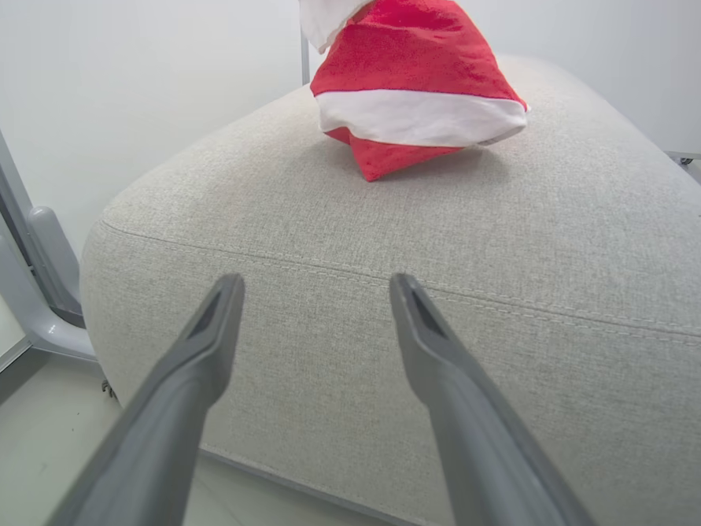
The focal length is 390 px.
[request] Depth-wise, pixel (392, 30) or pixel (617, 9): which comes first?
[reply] pixel (392, 30)
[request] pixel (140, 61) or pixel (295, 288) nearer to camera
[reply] pixel (295, 288)
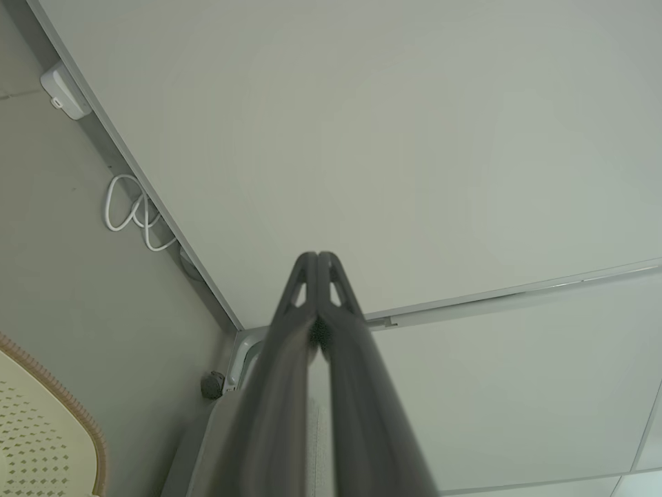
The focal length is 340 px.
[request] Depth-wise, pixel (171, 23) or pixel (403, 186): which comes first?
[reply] pixel (171, 23)
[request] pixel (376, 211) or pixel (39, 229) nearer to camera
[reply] pixel (39, 229)
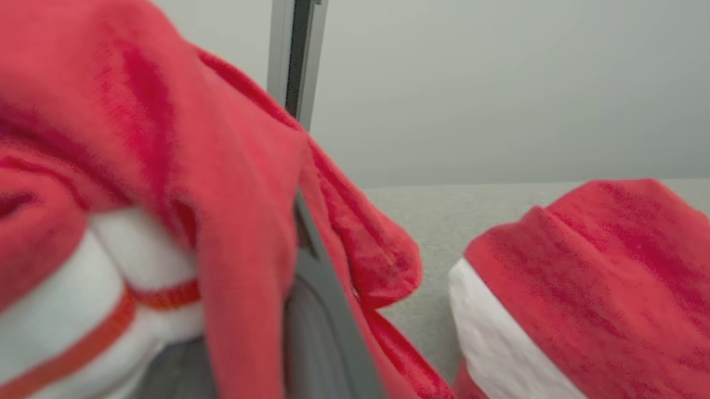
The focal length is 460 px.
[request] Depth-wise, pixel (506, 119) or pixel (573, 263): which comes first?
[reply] pixel (573, 263)
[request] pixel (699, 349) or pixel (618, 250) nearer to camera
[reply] pixel (699, 349)
